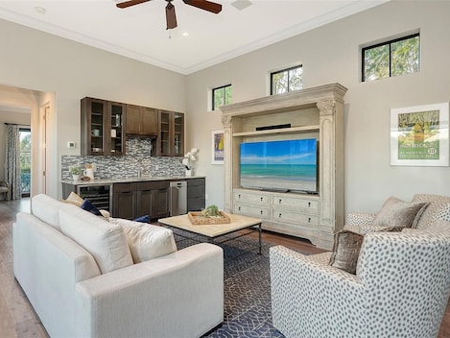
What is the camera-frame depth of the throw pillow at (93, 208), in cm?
248.5
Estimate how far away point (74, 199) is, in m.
2.880
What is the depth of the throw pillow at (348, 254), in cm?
164.6
